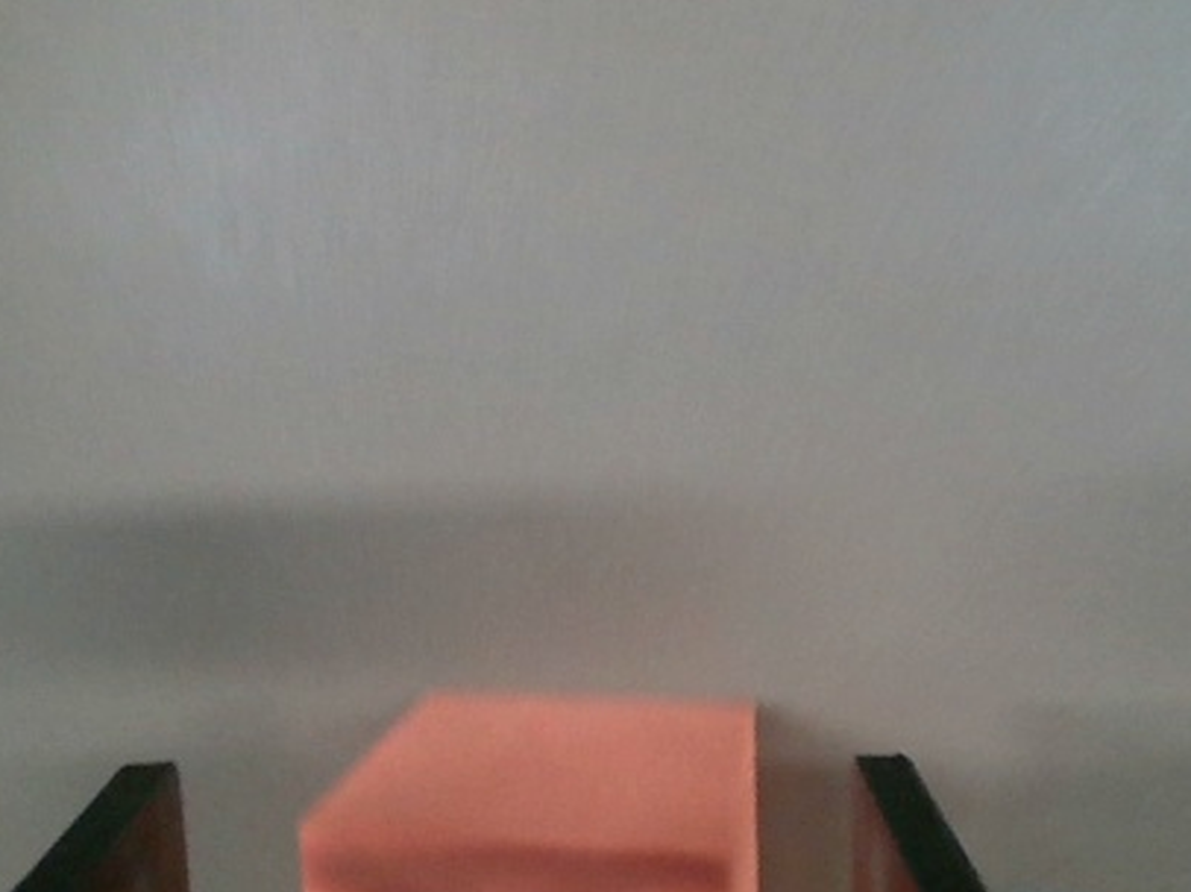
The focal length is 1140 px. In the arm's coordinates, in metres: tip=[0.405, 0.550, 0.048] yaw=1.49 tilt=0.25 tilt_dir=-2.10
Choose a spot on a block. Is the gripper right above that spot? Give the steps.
Block: pixel (535, 867)
Where the gripper would land: (562, 720)
Gap right in the image ≈ 0.006 m, after correcting for the viewing angle (in raw pixels, the point is left of the landing spot)
Gap up in the image ≈ -0.005 m
Image right, in the arm's axes = (cos(yaw), sin(yaw)) = (cos(1.49), sin(1.49)) = (0.081, 0.997)
Image up, in the arm's axes = (-sin(yaw), cos(yaw)) = (-0.997, 0.081)
Move = gap right × image right + gap up × image up = 0.006 × (0.081, 0.997) + (-0.005) × (-0.997, 0.081) = (0.005, 0.006) m
Goal = tip + move = (0.405, 0.550) + (0.005, 0.006) = (0.410, 0.556) m
Distance to move = √(0.005² + 0.006²) = 0.008 m
Lined up (within 0.02 m)? 0.008 < 0.02, so yes
